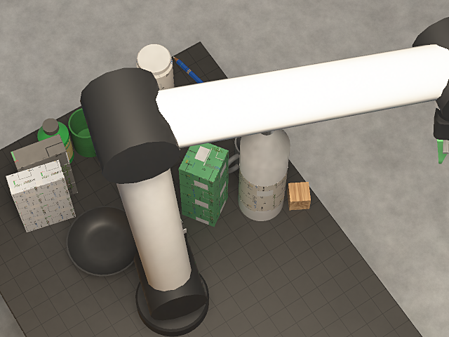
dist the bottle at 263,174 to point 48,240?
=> Estimated: 0.45m.
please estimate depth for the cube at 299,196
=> Approximately 2.08m.
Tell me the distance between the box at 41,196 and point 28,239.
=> They're about 0.14m apart.
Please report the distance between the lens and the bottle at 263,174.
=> It's roughly 1.92m from the lens.
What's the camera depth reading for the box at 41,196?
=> The camera is 1.98m from the box at 41,196.
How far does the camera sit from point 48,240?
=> 2.08m.
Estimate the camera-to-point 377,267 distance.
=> Somewhere near 2.99m.
